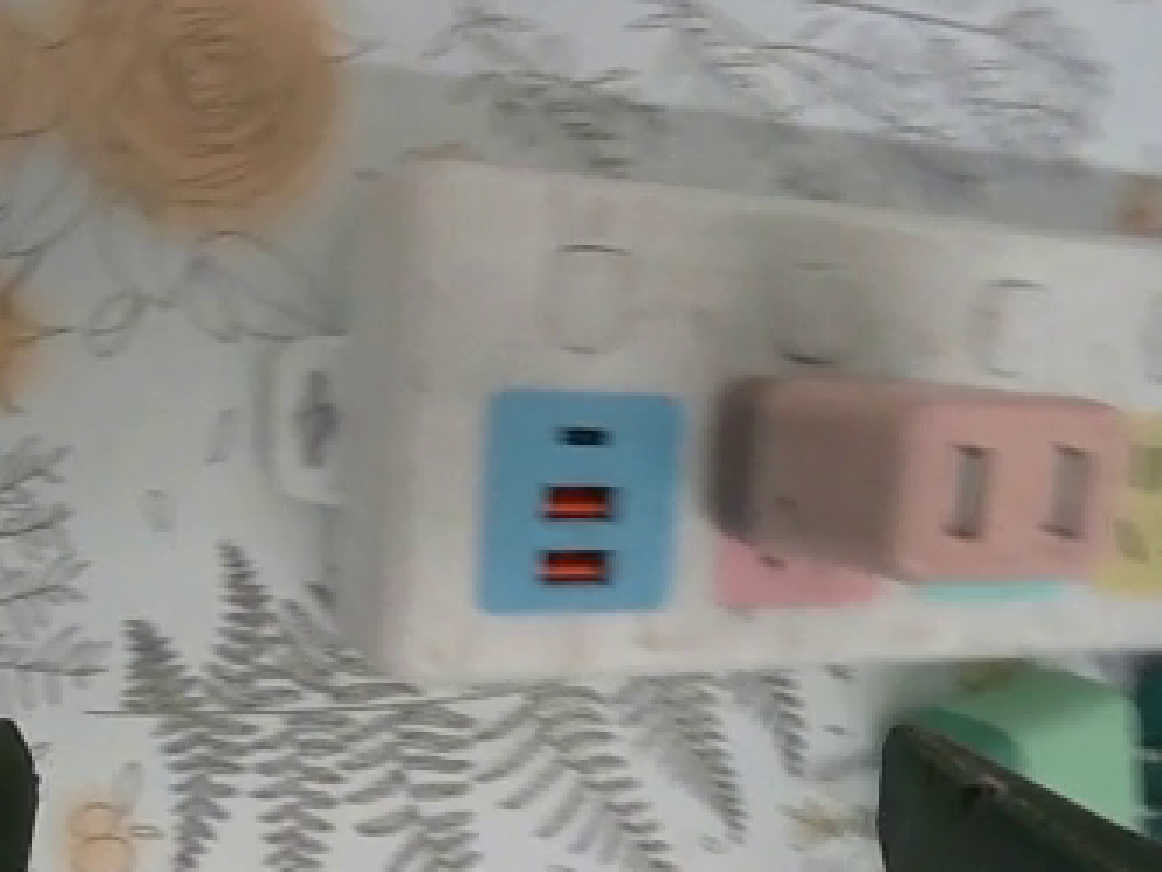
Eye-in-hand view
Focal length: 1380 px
**Is it false that the plug sits right of the photo's centre?**
no

**Turn this picture upside down. Is the plug then on the right or left of the strip?**
left

